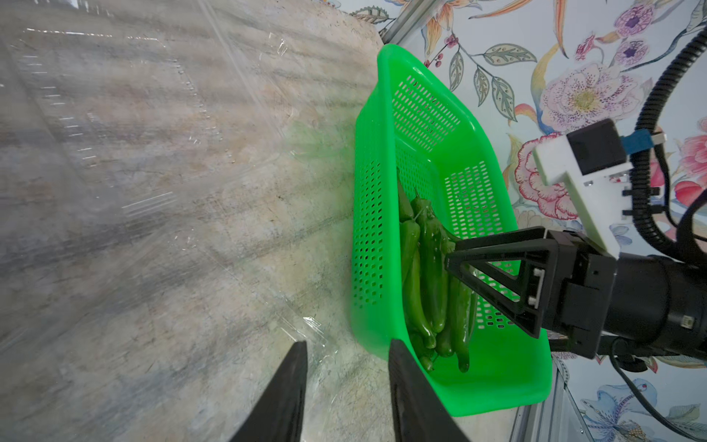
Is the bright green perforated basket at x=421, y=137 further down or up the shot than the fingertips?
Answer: up
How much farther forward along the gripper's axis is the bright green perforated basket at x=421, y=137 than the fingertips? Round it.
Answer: approximately 0.37 meters
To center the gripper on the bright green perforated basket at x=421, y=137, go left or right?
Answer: right
